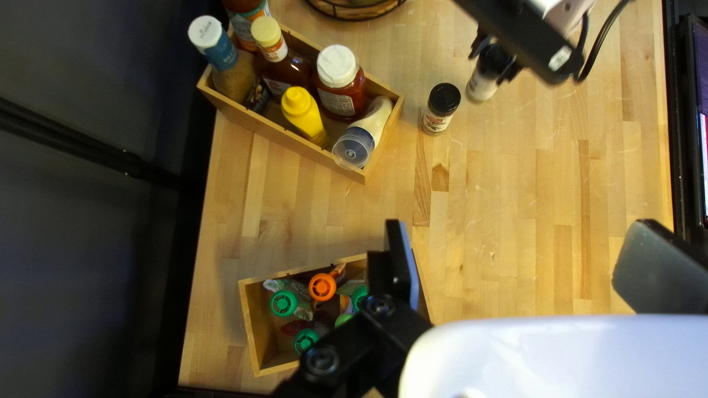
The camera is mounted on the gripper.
### Estimate how far point (242, 71) lies from point (465, 222) in the physical scene.
A) 19.7 cm
B) 41.0 cm
B)

### Need depth of point (465, 222) from the camera.
A) 63.0 cm
B) 135.8 cm
A)

### What depth would a depth sensor at the camera report for point (289, 297)?
A) 46.3 cm
B) 67.1 cm
A)

### Is point (217, 183) more remote from the camera than point (195, 73)?
A) No
B) Yes
A)

